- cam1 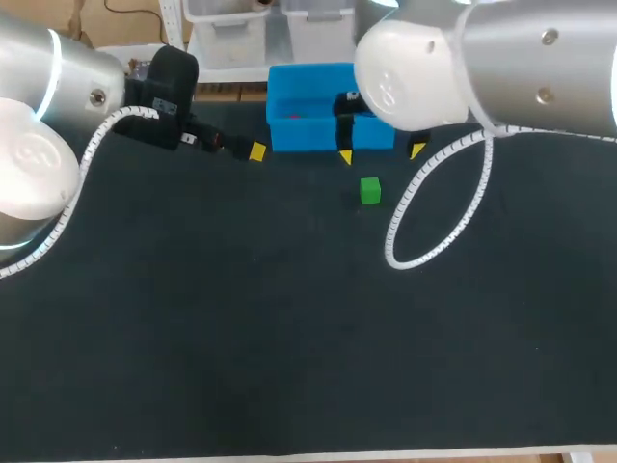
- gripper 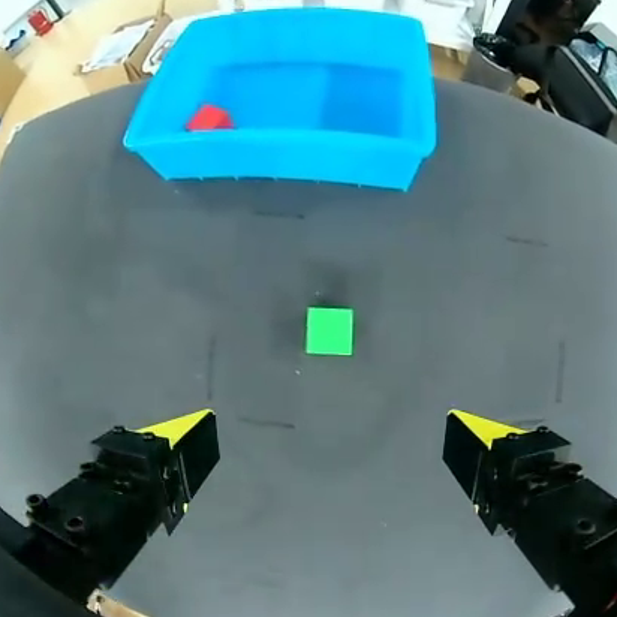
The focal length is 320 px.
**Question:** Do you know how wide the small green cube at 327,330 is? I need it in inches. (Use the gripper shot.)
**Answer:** The small green cube at 327,330 has a width of 1.2 in.

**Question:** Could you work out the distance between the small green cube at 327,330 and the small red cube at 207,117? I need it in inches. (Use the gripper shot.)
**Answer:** The distance of the small green cube at 327,330 from the small red cube at 207,117 is about 7.9 in.

